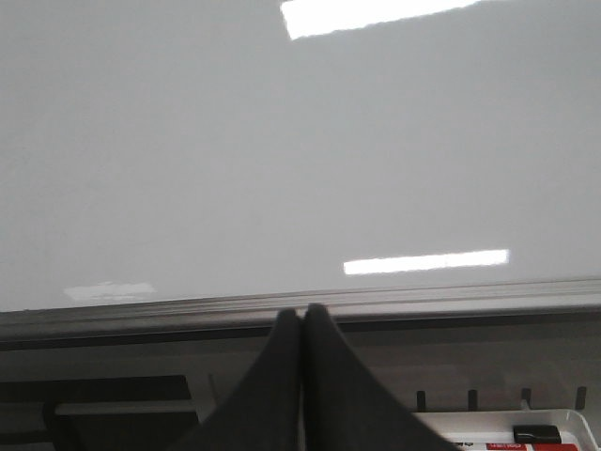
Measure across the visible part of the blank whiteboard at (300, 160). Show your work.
Physical span ≈ 17.9 cm
Edge pixels: (300, 40), (300, 290)
Span in pixels = 290 - 40 = 250 px
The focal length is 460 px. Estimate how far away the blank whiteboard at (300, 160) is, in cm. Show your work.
Distance = focal length × physical span / span in pixels = 460 × 17.9 / 250 = 32.9 cm
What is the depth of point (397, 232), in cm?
30.5
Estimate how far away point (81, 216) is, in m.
0.349
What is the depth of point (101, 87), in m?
0.360
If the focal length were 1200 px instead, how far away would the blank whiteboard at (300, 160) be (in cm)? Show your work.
Distance = focal length × physical span / span in pixels = 1200 × 17.9 / 250 = 85.9 cm
